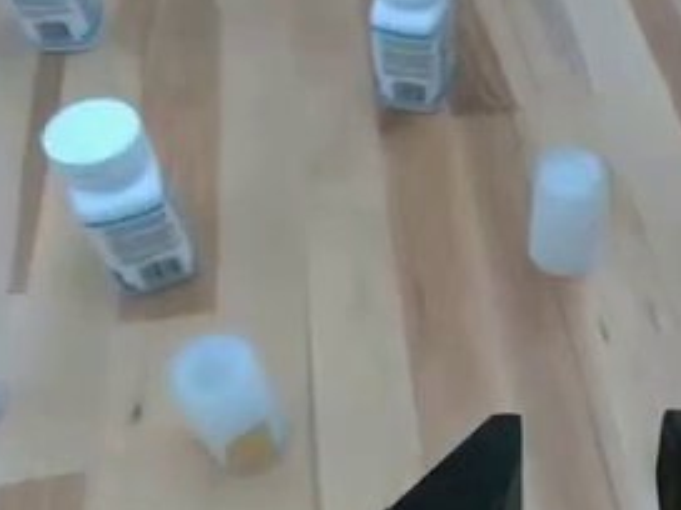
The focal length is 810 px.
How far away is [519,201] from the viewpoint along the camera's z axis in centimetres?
43.4

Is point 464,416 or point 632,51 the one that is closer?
point 464,416

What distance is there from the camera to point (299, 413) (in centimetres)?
37.0

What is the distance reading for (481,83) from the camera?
1.628 feet

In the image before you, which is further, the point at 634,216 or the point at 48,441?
the point at 634,216

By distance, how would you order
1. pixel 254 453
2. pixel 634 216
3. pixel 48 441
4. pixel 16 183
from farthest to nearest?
pixel 16 183 → pixel 634 216 → pixel 48 441 → pixel 254 453

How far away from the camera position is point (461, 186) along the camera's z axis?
17.55 inches

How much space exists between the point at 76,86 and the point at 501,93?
252 millimetres

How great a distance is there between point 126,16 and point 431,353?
12.80 inches

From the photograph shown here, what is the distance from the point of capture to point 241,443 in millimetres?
335

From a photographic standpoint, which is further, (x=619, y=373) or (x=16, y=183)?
(x=16, y=183)

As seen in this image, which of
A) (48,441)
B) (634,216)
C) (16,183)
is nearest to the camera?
(48,441)

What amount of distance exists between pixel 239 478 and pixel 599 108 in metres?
0.292

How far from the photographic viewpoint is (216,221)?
1.473ft

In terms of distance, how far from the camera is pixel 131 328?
0.411 m

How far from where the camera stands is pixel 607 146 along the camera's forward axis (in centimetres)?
45.2

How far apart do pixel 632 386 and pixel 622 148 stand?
0.514ft

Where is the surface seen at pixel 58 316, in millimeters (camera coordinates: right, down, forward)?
(-130, 30, 421)

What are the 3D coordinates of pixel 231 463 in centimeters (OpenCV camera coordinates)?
(-4.3, 8.6, 34.7)

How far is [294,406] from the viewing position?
0.373m

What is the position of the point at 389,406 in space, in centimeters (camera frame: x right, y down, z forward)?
(2.3, 6.8, 36.7)

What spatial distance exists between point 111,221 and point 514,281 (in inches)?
7.32

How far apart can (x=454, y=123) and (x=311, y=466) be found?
0.222 meters
